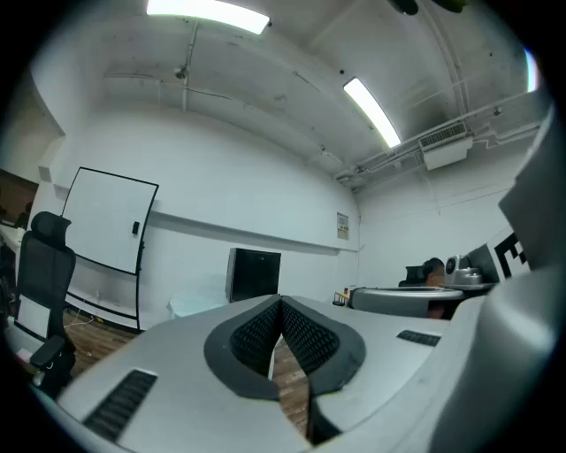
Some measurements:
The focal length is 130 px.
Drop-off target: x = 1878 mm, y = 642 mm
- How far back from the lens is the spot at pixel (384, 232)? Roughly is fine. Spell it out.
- two hundred forty-seven centimetres
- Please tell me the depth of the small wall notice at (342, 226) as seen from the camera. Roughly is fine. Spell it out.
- two hundred sixty-seven centimetres
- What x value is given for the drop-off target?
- 1878 mm
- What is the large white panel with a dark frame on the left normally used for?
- Writing or drawing with markers
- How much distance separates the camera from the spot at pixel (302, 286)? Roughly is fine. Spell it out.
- two hundred four centimetres
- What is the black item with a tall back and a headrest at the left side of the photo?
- An office chair
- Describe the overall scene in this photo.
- This is a wide, fisheye view of an indoor room with white walls, exposed pipes and bright ceiling lights. A grey gripper with black textured pads fills the foreground. Farther back there is furniture along the left side, a dark boxy shape near the wall, and someone's head partly visible on the right.
